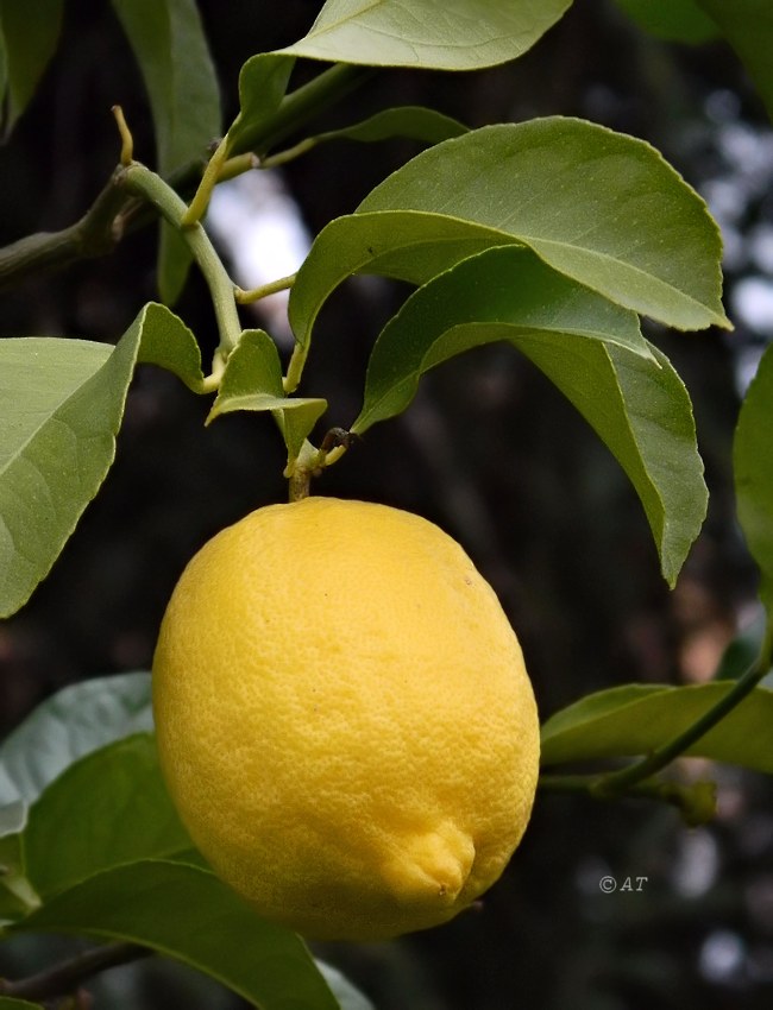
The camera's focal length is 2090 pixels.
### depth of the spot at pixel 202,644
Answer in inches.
14.9 in

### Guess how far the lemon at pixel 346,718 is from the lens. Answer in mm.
361 mm

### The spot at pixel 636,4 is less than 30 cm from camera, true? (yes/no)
no

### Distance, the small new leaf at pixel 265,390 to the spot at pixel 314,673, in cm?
5.3 cm

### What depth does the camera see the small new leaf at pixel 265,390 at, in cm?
37.9 cm

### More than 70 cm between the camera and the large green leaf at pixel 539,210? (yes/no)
no

